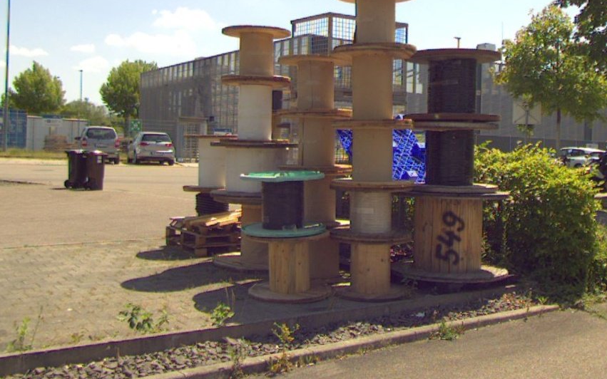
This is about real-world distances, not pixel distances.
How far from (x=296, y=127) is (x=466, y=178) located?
2.38 metres

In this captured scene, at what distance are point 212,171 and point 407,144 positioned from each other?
252 cm

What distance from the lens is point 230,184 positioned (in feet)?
25.8

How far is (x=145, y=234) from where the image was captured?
9848mm

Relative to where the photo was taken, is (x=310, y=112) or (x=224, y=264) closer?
(x=310, y=112)

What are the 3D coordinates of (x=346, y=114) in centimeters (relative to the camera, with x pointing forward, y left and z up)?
(667, -42, 69)

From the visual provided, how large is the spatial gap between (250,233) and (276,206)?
13.1 inches

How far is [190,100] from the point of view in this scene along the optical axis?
67399 mm

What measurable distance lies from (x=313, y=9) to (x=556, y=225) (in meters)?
3.59

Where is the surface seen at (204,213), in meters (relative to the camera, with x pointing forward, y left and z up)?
(8.78, 1.22, -0.28)

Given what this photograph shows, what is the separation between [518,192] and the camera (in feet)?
25.8

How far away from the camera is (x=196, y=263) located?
790cm

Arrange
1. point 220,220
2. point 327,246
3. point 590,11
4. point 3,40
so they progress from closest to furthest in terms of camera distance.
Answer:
point 327,246, point 220,220, point 590,11, point 3,40

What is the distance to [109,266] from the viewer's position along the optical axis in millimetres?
7701

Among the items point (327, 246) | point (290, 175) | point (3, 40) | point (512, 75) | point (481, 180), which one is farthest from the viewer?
point (3, 40)

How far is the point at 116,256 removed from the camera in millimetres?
8146

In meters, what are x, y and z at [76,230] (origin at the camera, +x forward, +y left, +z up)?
(10.09, 3.20, -0.55)

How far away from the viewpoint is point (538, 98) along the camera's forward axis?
28323 millimetres

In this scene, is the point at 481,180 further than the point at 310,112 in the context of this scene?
Yes

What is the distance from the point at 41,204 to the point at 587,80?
2157 cm

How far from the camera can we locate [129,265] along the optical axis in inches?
297

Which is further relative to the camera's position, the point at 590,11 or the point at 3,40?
the point at 3,40

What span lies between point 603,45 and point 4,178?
15.5 meters
